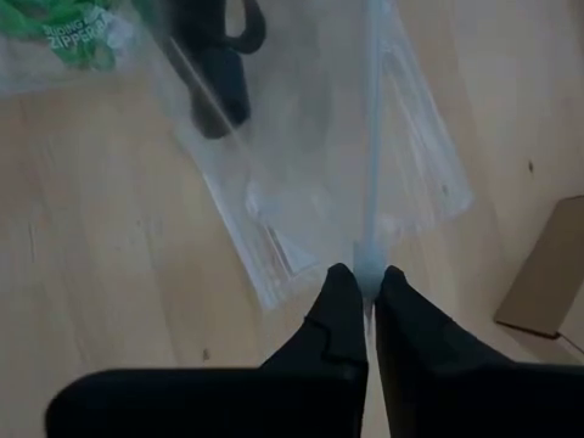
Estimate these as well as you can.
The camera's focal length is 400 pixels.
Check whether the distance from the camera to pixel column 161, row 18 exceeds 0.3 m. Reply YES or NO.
NO.

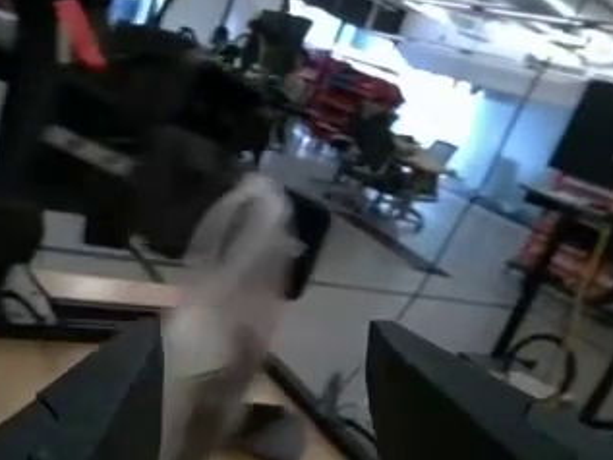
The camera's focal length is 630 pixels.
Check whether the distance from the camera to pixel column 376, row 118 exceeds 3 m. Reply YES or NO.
YES.

